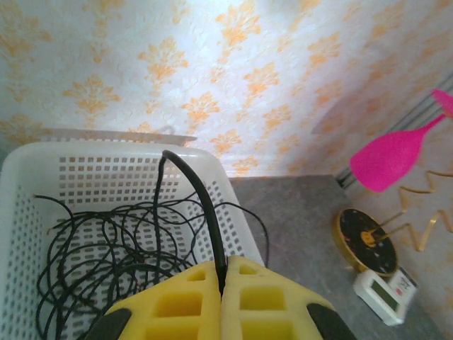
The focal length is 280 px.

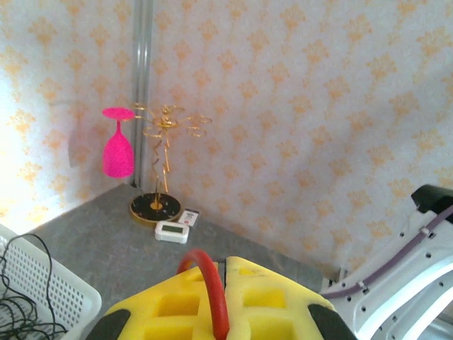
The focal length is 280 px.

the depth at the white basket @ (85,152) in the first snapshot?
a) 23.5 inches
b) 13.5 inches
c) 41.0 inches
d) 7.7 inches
b)
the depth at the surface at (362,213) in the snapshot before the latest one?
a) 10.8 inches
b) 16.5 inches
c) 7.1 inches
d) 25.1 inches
d)
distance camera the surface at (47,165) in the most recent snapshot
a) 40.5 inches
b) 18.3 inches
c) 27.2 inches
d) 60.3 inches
c)
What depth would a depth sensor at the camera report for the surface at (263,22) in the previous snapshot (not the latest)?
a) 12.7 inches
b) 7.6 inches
a)
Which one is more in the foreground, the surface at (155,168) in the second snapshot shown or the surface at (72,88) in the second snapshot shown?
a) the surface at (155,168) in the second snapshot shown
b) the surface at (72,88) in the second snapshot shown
b)
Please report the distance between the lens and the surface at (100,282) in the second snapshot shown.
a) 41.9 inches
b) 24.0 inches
b)
